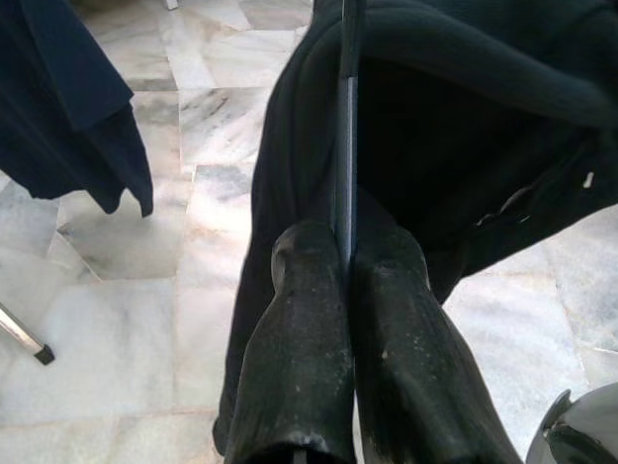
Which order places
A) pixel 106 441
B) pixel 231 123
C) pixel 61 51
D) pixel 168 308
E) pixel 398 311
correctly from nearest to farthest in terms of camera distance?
pixel 398 311 < pixel 61 51 < pixel 106 441 < pixel 168 308 < pixel 231 123

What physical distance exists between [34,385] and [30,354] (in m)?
0.06

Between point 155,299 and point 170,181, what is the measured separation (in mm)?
319

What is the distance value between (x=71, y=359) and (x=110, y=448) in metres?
0.20

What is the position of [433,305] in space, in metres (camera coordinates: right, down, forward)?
(0.021, 0.012, 0.066)

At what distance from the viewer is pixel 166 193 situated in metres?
1.00

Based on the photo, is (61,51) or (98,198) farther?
(98,198)

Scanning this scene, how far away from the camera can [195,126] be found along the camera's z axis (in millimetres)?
1120

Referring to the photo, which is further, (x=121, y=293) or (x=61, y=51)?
(x=121, y=293)

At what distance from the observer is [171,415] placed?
0.74 meters

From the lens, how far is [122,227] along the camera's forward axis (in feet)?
3.12

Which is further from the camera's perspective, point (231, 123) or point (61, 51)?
point (231, 123)

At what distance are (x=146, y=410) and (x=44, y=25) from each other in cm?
64.6

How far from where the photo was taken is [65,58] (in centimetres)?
45.0

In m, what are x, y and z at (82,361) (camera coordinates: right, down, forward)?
(-0.452, 0.259, 0.791)

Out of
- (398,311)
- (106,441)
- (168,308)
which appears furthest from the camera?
(168,308)

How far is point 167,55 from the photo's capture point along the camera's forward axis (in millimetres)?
1288

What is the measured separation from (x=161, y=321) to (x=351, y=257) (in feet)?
2.76

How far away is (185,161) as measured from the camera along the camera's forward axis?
105.3 cm

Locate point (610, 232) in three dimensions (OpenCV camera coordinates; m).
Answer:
(0.718, 0.002, 0.932)

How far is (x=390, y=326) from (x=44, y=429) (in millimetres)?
901

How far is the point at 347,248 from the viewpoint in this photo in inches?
3.07

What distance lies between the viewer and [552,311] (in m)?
0.83
